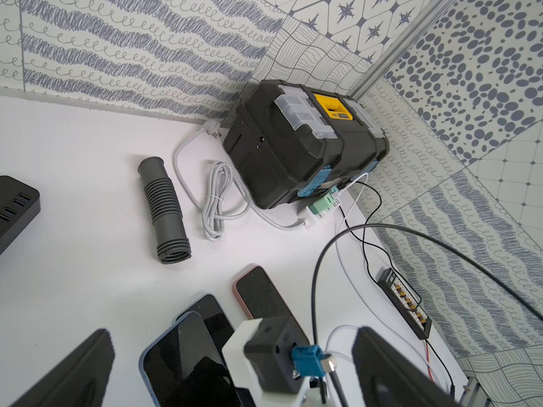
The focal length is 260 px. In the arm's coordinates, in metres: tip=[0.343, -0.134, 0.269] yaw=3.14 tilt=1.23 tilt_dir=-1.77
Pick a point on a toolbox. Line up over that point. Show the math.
Toolbox: at (305, 139)
Going straight down, the gripper lands at: (114, 402)
Offset right in the image ≈ 0.192 m
Offset up in the image ≈ 0.337 m
Image right, in the arm's axes = (cos(yaw), sin(yaw)) = (cos(3.14), sin(3.14)) = (-1.000, 0.002)
Image up, in the arm's axes = (-sin(yaw), cos(yaw)) = (-0.002, -1.000)
Move = offset right · image right + offset up · image up = 0.192 · (-1.000, 0.002) + 0.337 · (-0.002, -1.000) = (-0.193, -0.337) m
Goal = tip + move = (0.343, -0.134) + (-0.193, -0.337) = (0.150, -0.471) m
Length of the move = √((-0.193)² + (-0.337)²) = 0.388 m
Lined up already (within 0.02 m)? 0.388 ≥ 0.02, so no
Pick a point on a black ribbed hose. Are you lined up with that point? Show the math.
Black ribbed hose: at (173, 244)
Going straight down, the gripper lands at: (114, 402)
Offset right in the image ≈ 0.026 m
Offset up in the image ≈ 0.164 m
Image right, in the arm's axes = (cos(yaw), sin(yaw)) = (cos(3.14), sin(3.14)) = (-1.000, 0.002)
Image up, in the arm's axes = (-sin(yaw), cos(yaw)) = (-0.002, -1.000)
Move = offset right · image right + offset up · image up = 0.026 · (-1.000, 0.002) + 0.164 · (-0.002, -1.000) = (-0.026, -0.164) m
Goal = tip + move = (0.343, -0.134) + (-0.026, -0.164) = (0.317, -0.298) m
Length of the move = √((-0.026)² + (-0.164)²) = 0.166 m
Lined up (within 0.02 m)? 0.166 ≥ 0.02, so no
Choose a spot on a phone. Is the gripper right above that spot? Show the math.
Phone: at (183, 371)
Going straight down, the gripper lands at: (114, 402)
Offset right in the image ≈ 0.070 m
Offset up in the image ≈ 0.029 m
Image right, in the arm's axes = (cos(yaw), sin(yaw)) = (cos(3.14), sin(3.14)) = (-1.000, 0.002)
Image up, in the arm's axes = (-sin(yaw), cos(yaw)) = (-0.002, -1.000)
Move = offset right · image right + offset up · image up = 0.070 · (-1.000, 0.002) + 0.029 · (-0.002, -1.000) = (-0.070, -0.029) m
Goal = tip + move = (0.343, -0.134) + (-0.070, -0.029) = (0.273, -0.163) m
Length of the move = √((-0.070)² + (-0.029)²) = 0.076 m
Lined up (within 0.02 m)? 0.076 ≥ 0.02, so no
